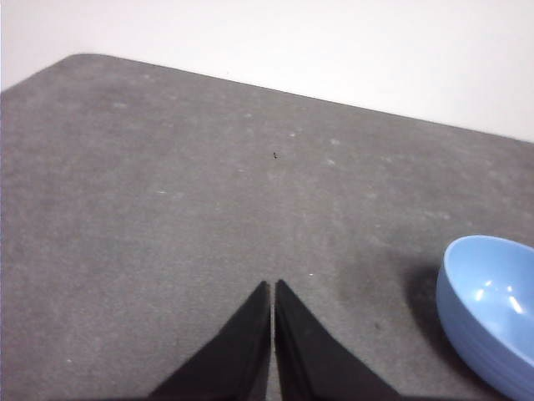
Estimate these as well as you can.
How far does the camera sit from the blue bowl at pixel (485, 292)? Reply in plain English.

The blue bowl at pixel (485, 292) sits 31.0 cm from the camera.

